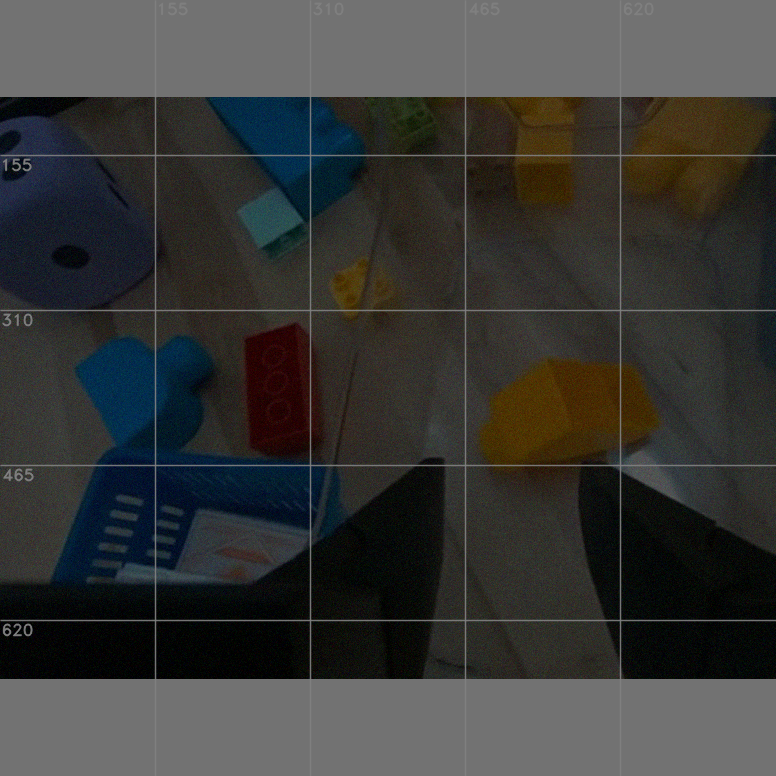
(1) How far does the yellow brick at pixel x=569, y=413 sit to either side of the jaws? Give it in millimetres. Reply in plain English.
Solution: To be in line with the yellow brick at pixel x=569, y=413, the fingertips should slide 30 mm right.
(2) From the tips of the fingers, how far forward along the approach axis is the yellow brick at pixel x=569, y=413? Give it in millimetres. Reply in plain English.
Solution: Measured along the approach axis, the fingertips are short of the yellow brick at pixel x=569, y=413 by 94 mm.
